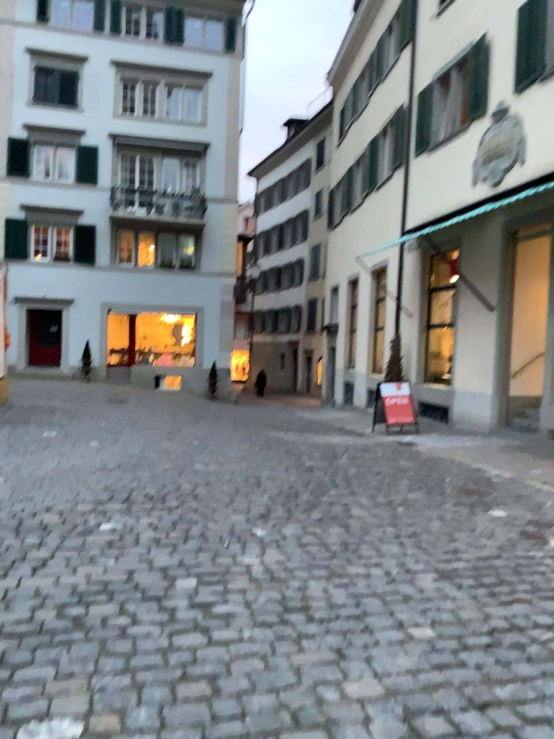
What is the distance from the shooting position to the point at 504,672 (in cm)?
263

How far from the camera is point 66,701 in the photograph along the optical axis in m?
2.23

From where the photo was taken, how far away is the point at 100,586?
3334 mm

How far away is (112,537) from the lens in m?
4.20

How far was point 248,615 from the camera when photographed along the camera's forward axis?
3.08m

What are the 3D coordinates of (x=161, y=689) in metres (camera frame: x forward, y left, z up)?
(2.35, 0.44, -1.26)

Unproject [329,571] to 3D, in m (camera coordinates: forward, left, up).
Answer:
(3.82, -0.33, -1.31)

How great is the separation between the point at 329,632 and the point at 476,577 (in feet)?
4.44

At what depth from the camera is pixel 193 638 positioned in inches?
110

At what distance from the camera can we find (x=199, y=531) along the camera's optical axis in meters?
4.48

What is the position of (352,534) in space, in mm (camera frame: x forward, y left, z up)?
(4715, -588, -1332)

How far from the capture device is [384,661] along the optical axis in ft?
8.75

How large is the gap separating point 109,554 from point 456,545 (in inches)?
97.7

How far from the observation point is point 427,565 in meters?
4.04
